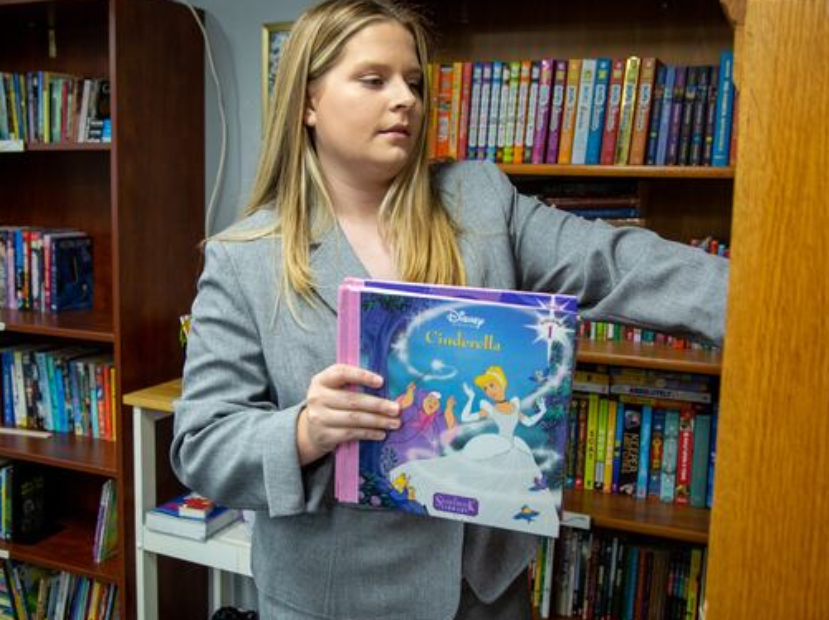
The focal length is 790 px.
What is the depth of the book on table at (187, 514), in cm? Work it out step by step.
Endpoints: (145, 525), (241, 514)
Real span ≈ 25.8 cm
Apparent span = sqrt((241 - 145)^2 + (525 - 514)^2) = 97 px
Distance from the camera = focal length * real span / apparent span = 790 * 25.8 / 97 = 210.1 cm
